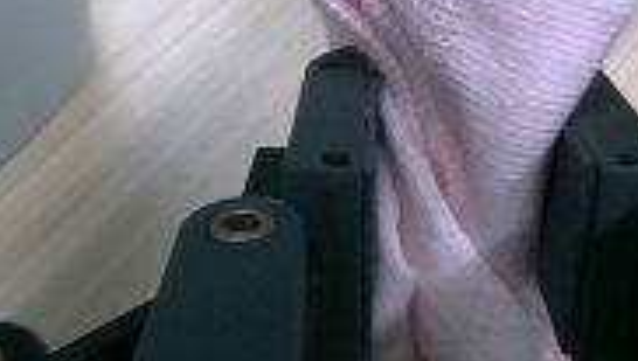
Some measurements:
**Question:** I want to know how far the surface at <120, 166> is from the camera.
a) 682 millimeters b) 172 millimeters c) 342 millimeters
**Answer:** b

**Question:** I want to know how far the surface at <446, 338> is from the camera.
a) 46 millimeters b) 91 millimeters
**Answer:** b

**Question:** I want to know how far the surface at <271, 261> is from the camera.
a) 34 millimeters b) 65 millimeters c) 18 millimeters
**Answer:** b

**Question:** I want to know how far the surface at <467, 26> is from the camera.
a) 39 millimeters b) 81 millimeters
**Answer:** b

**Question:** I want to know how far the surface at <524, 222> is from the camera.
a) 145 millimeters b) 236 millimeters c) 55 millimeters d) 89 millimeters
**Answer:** d

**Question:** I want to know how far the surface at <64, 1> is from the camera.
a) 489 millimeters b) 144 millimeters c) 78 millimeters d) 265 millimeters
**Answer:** b

